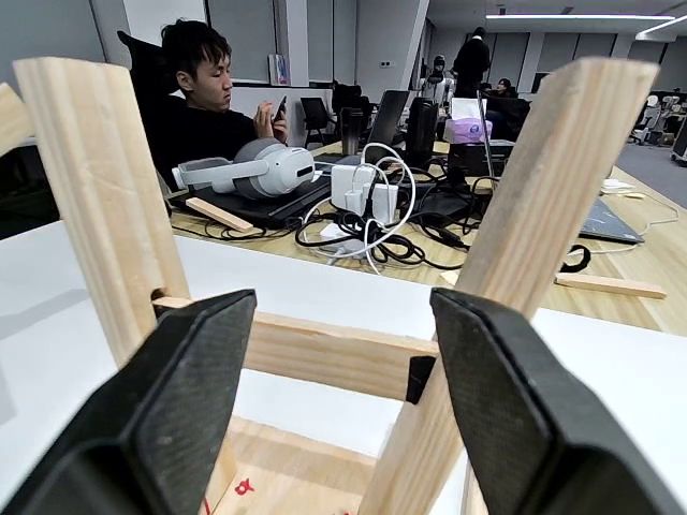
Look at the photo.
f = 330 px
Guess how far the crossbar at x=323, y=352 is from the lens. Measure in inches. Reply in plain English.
The crossbar at x=323, y=352 appears at a camera distance of 5.3in.
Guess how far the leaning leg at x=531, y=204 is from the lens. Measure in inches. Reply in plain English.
The leaning leg at x=531, y=204 appears at a camera distance of 3.6in.
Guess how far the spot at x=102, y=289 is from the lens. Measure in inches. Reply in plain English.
The spot at x=102, y=289 appears at a camera distance of 5.3in.
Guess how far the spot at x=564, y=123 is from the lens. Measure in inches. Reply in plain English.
The spot at x=564, y=123 appears at a camera distance of 3.3in.
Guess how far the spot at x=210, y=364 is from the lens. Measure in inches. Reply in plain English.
The spot at x=210, y=364 appears at a camera distance of 2.9in.
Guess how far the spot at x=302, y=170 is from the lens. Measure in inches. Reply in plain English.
The spot at x=302, y=170 appears at a camera distance of 26.7in.
